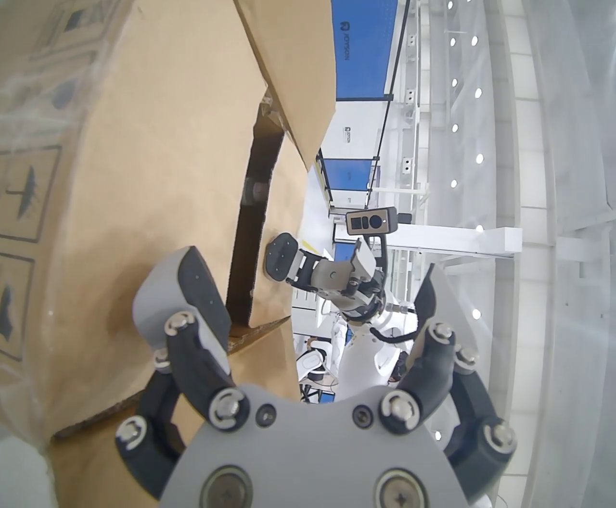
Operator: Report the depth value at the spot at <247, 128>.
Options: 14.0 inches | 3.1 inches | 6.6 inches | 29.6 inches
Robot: 6.6 inches
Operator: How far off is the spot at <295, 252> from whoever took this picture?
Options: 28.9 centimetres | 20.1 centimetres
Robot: 28.9 centimetres
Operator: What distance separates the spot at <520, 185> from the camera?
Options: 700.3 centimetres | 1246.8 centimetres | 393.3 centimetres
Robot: 393.3 centimetres
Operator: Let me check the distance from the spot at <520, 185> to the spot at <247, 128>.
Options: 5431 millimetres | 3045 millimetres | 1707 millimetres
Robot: 5431 millimetres
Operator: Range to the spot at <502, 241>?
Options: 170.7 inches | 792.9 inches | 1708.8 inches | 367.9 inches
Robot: 170.7 inches
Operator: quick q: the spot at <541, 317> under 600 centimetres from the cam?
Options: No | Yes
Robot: Yes
